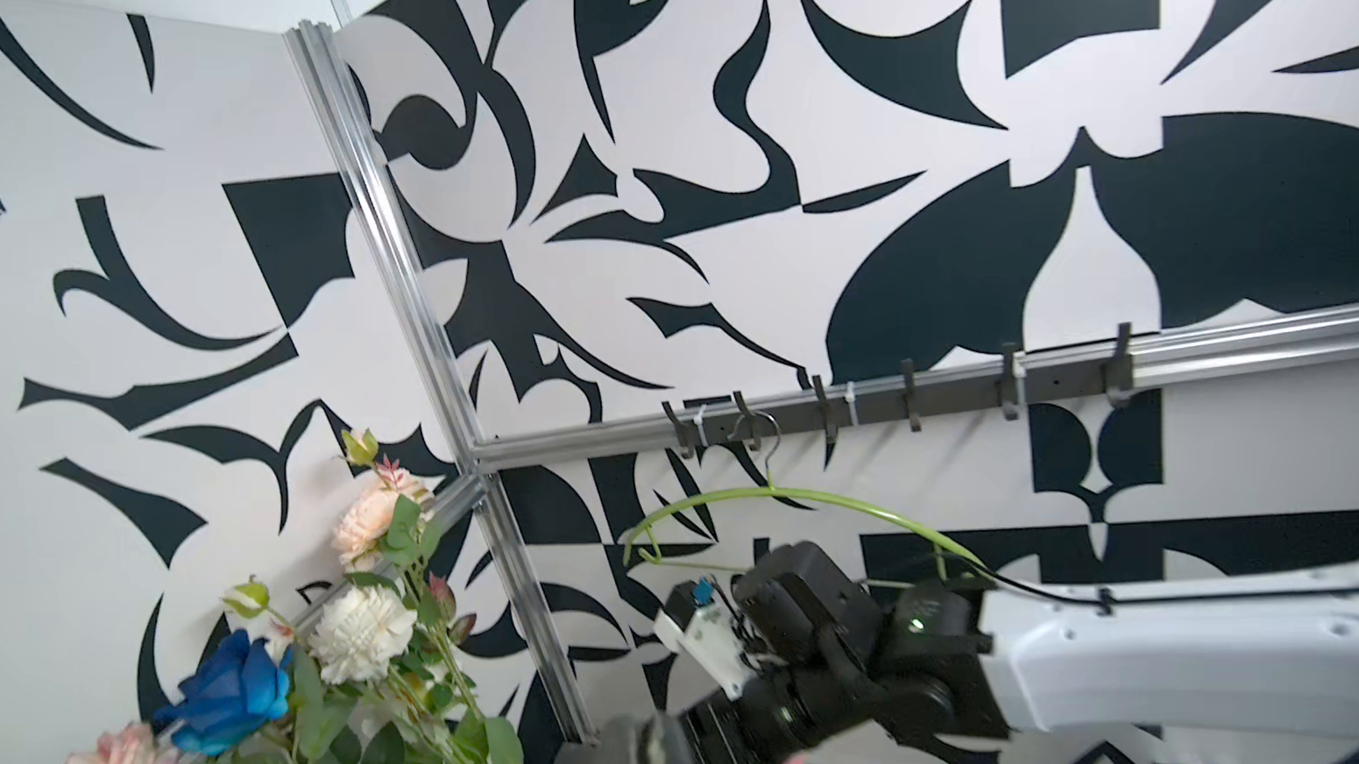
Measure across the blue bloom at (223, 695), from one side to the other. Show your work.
Real size ≈ 4.9 cm
Opposite edges: (197, 669), (257, 729)
Size in pixels = √((257 - 197)² + (729 - 669)²) = 85 px
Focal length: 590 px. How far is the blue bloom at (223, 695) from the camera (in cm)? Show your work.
Distance = focal length × real size / size in pixels = 590 × 4.9 / 85 = 34.0 cm
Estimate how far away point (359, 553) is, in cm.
48.5
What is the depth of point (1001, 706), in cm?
31.9
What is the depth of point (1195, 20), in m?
0.403
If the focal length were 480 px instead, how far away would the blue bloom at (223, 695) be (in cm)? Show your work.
Distance = focal length × real size / size in pixels = 480 × 4.9 / 85 = 27.7 cm
